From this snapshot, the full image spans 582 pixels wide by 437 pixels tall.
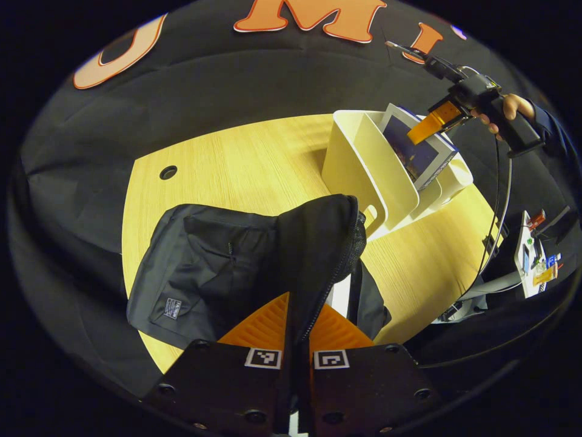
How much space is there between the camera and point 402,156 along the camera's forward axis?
1.088 feet

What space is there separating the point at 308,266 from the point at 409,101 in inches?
32.34

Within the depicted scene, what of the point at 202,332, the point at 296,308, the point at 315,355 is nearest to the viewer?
the point at 315,355

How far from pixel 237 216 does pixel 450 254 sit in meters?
0.54

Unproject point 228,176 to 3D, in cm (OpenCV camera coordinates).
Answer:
(-16.3, -12.5, 47.9)

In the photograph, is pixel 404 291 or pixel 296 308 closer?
pixel 296 308

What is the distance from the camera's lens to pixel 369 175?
0.29 metres

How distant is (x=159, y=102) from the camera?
0.34 meters

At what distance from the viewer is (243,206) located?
431mm

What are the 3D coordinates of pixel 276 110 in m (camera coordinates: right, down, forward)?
(-0.049, -0.406, 0.549)

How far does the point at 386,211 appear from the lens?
278mm

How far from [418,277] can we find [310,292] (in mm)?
383

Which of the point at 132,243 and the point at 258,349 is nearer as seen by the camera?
the point at 258,349

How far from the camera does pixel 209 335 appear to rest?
0.23m

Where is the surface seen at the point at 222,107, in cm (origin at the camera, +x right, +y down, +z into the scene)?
(-20.5, -37.7, 46.6)

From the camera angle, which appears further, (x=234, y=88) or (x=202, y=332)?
(x=234, y=88)

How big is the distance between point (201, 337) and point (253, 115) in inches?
26.43

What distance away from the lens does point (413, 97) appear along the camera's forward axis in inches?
19.57

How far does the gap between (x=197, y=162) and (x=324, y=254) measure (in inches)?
20.95

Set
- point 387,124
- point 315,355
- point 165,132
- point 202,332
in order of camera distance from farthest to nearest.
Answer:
point 165,132
point 387,124
point 202,332
point 315,355

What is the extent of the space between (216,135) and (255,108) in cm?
16.6

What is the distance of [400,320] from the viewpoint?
30.6 cm

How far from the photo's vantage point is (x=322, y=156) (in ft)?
1.74
